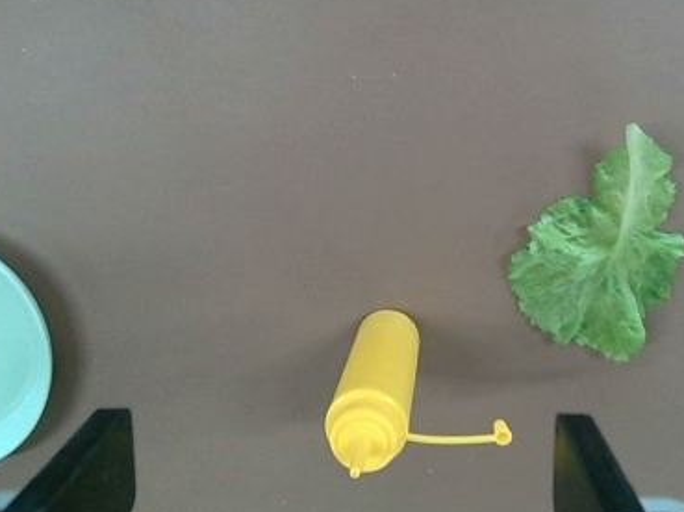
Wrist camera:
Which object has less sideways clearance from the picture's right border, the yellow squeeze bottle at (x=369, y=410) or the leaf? the leaf
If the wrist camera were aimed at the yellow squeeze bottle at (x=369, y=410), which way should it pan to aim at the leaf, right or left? right
